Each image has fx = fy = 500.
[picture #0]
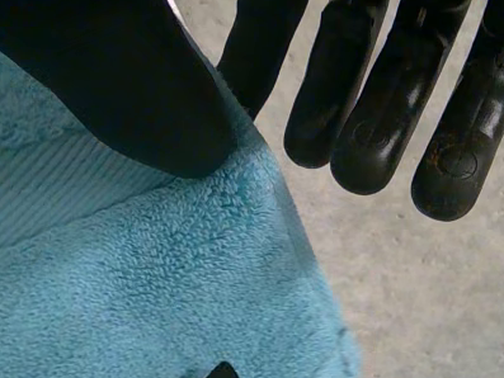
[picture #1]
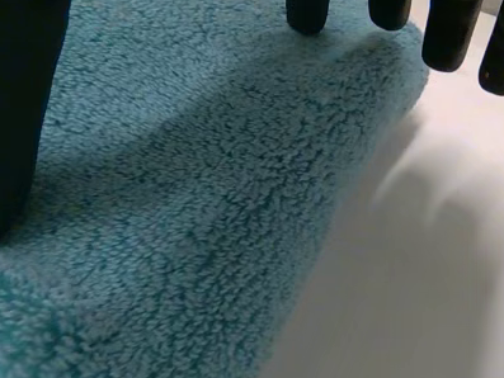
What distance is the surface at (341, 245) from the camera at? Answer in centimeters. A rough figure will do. 27
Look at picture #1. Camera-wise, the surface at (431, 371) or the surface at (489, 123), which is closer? surface at (431, 371)
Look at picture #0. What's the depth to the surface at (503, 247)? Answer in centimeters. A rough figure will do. 47
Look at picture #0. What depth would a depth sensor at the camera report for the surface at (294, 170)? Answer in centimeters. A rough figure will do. 52
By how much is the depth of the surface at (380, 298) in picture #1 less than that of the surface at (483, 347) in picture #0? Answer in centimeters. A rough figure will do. 26
